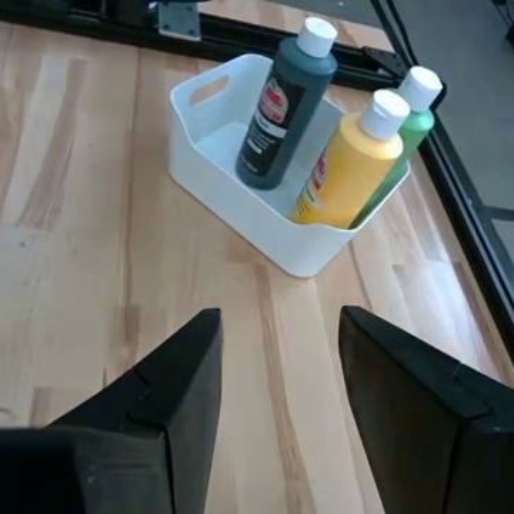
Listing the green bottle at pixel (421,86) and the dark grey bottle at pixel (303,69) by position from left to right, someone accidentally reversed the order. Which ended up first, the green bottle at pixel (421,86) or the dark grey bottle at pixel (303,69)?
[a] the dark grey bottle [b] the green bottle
[b]

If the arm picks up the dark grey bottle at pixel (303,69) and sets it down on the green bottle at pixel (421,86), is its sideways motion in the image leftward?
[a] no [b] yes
[a]

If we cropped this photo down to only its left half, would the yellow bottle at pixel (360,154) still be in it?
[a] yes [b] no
[b]

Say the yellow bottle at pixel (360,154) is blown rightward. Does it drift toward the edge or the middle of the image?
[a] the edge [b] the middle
[a]

